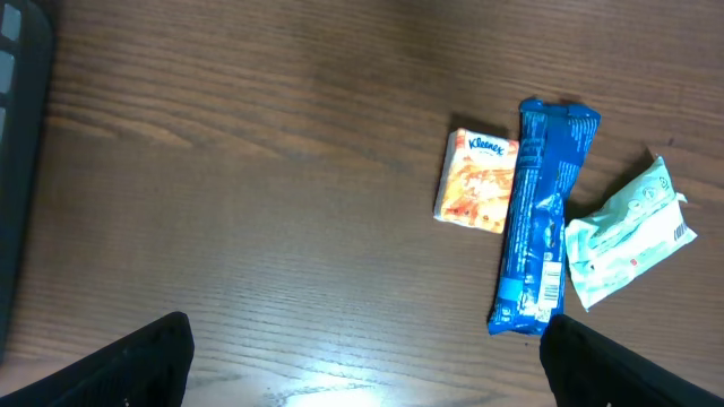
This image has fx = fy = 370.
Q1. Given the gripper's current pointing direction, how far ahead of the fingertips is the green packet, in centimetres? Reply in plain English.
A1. Around 17.3 centimetres to go.

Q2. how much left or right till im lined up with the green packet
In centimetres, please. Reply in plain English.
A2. Approximately 20.5 centimetres right.

